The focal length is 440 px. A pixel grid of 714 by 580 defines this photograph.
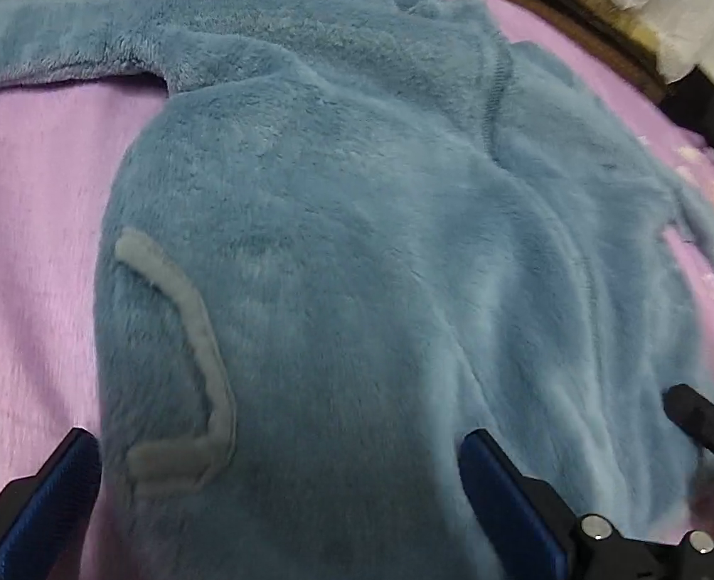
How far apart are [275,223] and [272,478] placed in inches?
2.87

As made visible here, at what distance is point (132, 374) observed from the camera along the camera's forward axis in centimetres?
8.7

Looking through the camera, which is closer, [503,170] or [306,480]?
[306,480]

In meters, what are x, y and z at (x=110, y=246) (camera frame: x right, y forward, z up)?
(-0.064, 0.102, 0.012)

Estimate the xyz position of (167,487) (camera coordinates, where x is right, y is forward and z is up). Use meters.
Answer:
(-0.039, 0.079, -0.042)

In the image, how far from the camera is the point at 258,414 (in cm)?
9.6

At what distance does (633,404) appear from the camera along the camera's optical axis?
0.152 meters

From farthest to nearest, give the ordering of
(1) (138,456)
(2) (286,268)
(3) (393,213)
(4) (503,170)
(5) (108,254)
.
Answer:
1. (4) (503,170)
2. (3) (393,213)
3. (2) (286,268)
4. (5) (108,254)
5. (1) (138,456)

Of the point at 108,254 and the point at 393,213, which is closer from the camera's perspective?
the point at 108,254

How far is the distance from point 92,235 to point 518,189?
0.181 meters

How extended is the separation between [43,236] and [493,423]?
0.500 ft

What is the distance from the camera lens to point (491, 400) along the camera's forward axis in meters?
0.129

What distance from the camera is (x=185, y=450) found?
0.273 feet

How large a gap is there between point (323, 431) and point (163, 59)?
0.479 ft

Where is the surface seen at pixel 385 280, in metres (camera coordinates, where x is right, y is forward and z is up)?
(0.009, 0.135, 0.003)

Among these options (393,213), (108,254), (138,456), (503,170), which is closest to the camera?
(138,456)

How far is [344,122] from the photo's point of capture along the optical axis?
0.167 meters

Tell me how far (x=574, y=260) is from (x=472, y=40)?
12.5 cm

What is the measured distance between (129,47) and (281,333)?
0.130 m

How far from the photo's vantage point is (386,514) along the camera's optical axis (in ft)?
0.314

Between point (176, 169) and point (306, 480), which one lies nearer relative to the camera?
point (306, 480)

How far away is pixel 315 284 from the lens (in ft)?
0.403

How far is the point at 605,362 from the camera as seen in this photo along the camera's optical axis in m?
0.155
